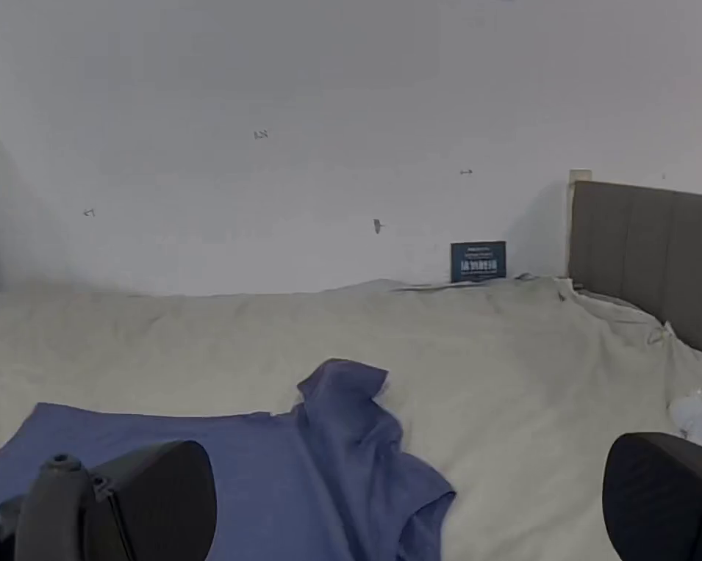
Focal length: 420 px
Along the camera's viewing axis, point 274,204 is 122.0 centimeters out.
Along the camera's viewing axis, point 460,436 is 51.1 centimeters out.
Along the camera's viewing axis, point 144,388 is 66.8 centimeters out.
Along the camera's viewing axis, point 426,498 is 40.1 centimeters out.
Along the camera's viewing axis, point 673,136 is 109.8 centimeters out.
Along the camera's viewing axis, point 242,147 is 118.0 centimeters out.
